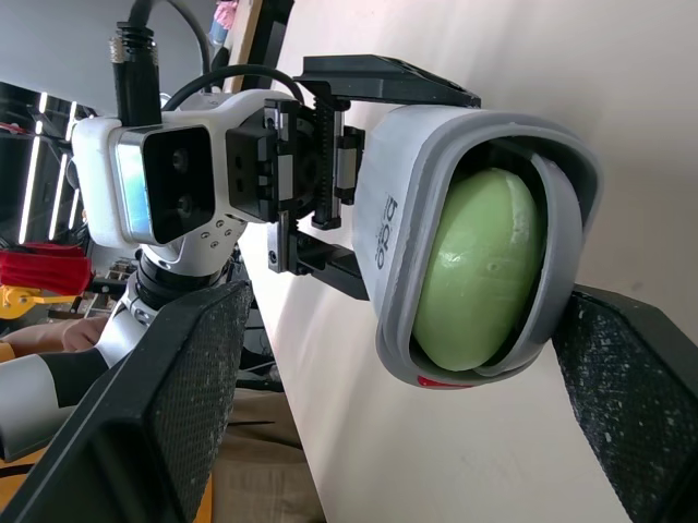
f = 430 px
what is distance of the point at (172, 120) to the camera 177 mm
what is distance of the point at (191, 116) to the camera 185 mm
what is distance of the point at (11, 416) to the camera 290 mm
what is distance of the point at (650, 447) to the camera 62 mm
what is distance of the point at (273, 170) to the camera 179 mm
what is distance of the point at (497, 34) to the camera 189 mm
